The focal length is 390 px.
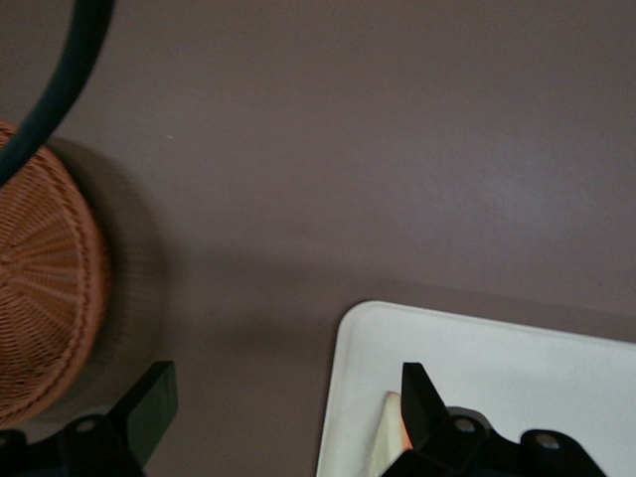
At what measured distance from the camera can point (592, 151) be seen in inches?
12.50

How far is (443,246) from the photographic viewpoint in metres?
0.339

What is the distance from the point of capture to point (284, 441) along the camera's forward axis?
371 mm

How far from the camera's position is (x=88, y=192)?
0.382 m

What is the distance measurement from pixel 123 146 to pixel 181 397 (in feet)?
0.836

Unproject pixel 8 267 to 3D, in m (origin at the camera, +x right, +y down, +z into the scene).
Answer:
(-0.310, 0.024, 0.381)

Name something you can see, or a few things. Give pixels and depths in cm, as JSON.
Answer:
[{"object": "basket", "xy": [46, 298], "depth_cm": 37.7}, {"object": "sandwich", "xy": [391, 438], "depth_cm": 34.0}, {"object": "tray", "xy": [476, 367], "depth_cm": 33.9}]

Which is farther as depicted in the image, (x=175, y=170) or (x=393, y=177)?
(x=175, y=170)

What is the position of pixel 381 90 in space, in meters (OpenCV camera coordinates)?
(0.053, -0.134, 0.338)

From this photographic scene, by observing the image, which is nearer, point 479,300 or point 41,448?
point 41,448

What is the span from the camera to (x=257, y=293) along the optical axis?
365 mm

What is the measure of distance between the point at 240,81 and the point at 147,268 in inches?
7.90

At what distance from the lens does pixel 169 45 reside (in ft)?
1.190

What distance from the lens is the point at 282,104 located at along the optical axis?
0.351 meters

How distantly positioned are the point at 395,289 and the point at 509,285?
0.098 meters

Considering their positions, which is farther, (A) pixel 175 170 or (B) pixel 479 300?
(A) pixel 175 170

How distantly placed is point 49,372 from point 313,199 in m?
0.308

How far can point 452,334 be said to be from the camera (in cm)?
34.0
